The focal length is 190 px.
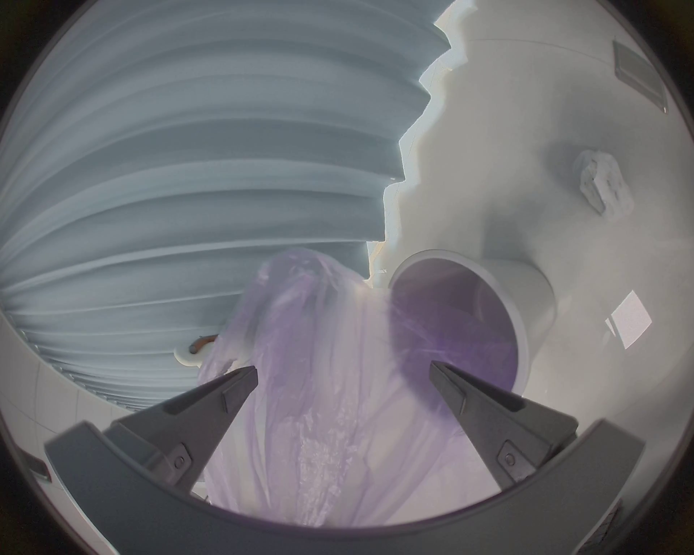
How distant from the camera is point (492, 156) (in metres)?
0.276

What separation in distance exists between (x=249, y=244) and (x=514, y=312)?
55.6cm

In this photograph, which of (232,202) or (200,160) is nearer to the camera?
(200,160)

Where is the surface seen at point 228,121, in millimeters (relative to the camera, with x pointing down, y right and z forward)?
(-345, -260, 293)

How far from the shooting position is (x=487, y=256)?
33.5cm

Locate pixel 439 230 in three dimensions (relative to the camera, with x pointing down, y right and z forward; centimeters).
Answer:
(-12.3, 24.1, 44.4)

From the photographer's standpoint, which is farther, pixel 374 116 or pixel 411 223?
pixel 411 223

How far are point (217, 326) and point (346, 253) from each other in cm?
60.5

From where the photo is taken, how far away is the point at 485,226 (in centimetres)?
32.8

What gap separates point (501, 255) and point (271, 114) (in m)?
0.583

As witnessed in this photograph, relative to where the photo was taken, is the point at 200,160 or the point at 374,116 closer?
the point at 200,160

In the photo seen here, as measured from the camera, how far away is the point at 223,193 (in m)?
0.413

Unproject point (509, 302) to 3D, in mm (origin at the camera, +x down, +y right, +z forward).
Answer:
(20, 130, 119)

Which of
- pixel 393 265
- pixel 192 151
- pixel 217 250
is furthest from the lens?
pixel 393 265

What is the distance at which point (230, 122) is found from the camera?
0.969 feet

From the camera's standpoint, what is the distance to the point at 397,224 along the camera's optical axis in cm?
59.8

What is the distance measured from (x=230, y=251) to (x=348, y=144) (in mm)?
475

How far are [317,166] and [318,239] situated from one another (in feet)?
0.688

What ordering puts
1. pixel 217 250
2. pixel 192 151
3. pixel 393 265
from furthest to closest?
1. pixel 393 265
2. pixel 217 250
3. pixel 192 151

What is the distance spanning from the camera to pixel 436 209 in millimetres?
439

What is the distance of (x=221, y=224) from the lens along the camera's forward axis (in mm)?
426

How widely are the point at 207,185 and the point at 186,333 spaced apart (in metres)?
0.599

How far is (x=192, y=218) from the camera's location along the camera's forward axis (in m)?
0.390
